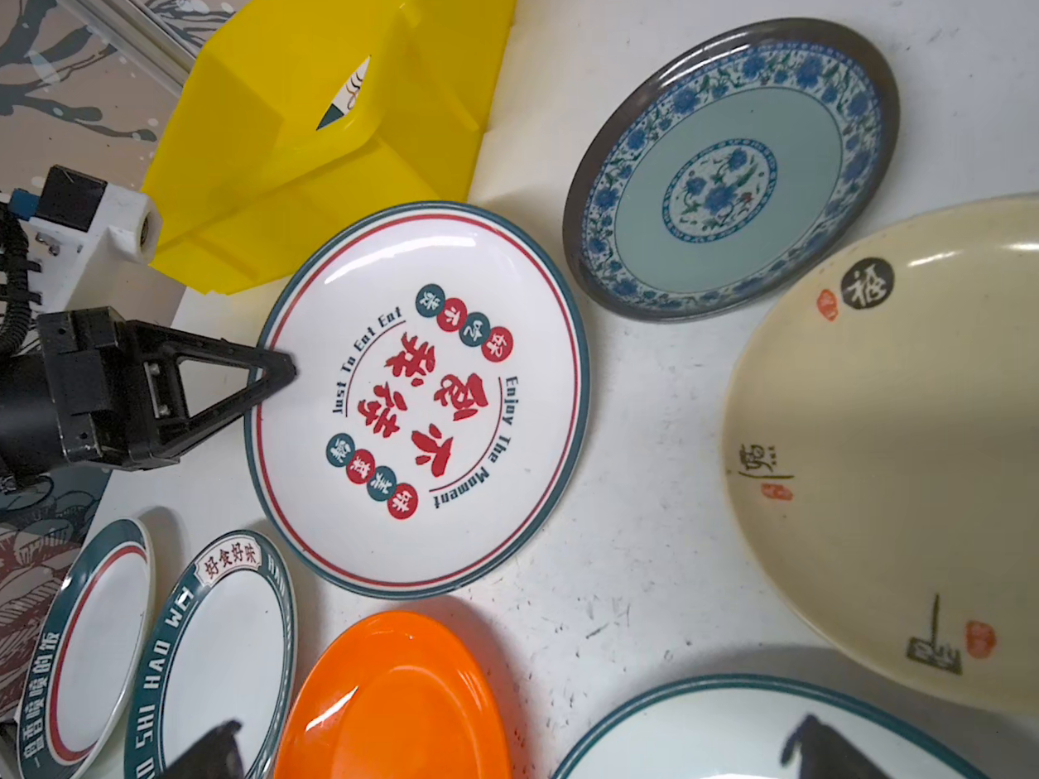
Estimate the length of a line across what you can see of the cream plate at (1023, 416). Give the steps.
Real size ≈ 14.9 cm
Edges: (1019, 198), (1019, 710)
Apparent size = 710 - 198 = 512 px
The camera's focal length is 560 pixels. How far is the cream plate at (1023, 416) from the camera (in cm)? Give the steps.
Depth = focal length * real size / apparent size = 560 * 14.9 / 512 = 16.3 cm
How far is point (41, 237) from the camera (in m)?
0.278
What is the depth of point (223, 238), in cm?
45.4
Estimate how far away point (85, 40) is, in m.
0.635
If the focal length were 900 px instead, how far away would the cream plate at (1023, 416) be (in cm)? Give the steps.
Depth = focal length * real size / apparent size = 900 * 14.9 / 512 = 26.2 cm
